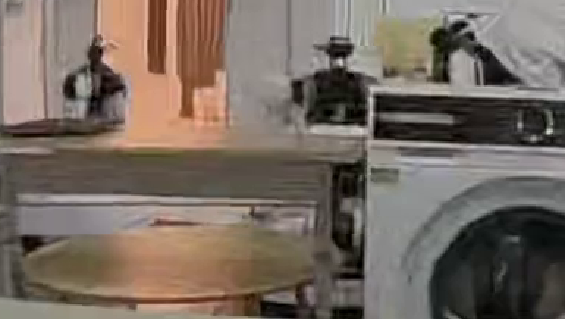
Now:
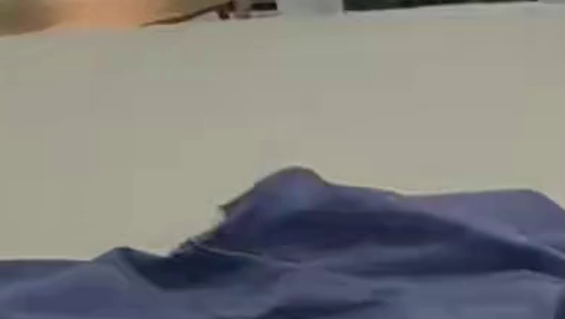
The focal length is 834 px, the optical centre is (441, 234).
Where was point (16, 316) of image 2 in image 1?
out of view
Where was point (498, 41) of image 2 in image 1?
out of view
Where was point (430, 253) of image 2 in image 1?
out of view
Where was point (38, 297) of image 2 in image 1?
out of view
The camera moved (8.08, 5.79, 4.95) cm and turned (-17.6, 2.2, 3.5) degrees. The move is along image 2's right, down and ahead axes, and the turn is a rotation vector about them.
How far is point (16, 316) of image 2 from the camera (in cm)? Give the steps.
Same point in image 1: out of view, so can't triangulate
Depth ≈ 36.2 cm
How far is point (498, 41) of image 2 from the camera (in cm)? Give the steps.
Same point in image 1: out of view, so can't triangulate
Depth ≈ 81.6 cm
